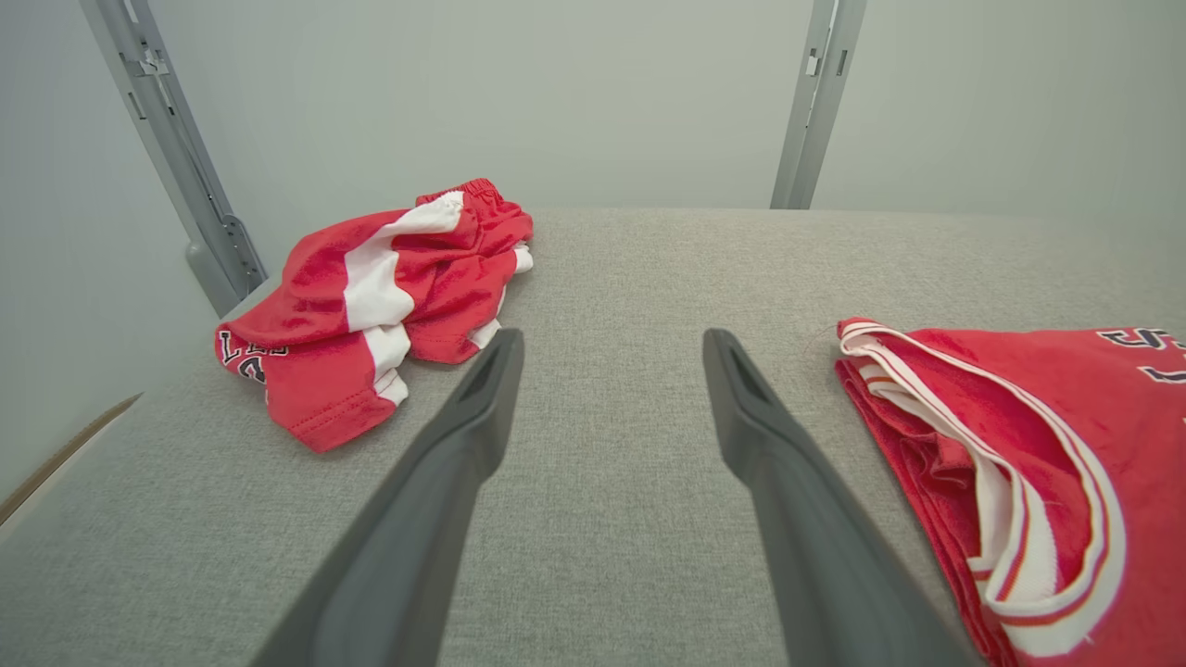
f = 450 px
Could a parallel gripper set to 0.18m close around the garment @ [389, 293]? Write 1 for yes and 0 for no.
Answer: 1
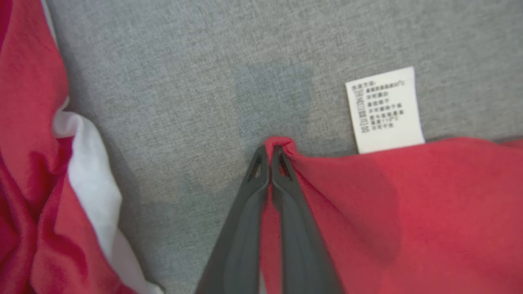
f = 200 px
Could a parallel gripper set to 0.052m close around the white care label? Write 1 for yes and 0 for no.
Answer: 1
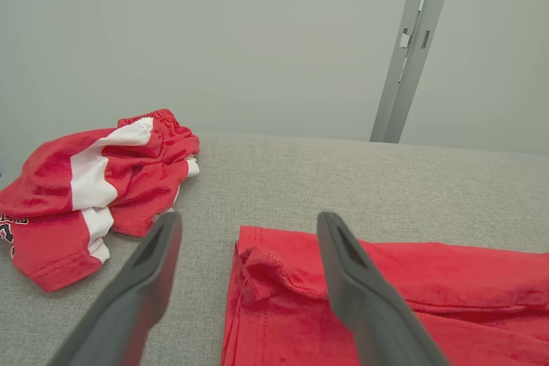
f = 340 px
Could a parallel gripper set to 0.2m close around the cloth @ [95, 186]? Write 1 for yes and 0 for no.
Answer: 1
